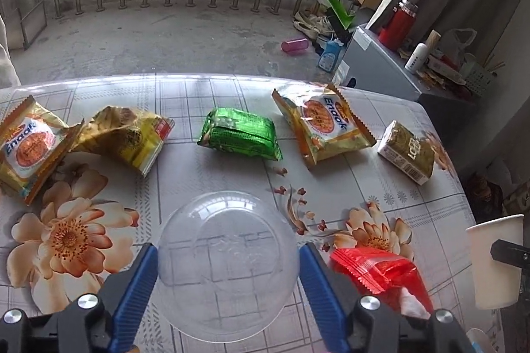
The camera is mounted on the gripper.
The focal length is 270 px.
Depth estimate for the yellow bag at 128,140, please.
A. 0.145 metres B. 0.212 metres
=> B.
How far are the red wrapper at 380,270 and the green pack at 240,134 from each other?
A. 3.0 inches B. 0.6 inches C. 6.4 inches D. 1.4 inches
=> C.
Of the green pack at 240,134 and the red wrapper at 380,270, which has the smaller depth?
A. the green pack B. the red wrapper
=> B.
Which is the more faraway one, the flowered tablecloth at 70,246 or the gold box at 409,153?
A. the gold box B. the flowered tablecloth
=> A.
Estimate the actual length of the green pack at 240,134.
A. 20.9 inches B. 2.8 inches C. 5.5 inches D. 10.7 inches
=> B.
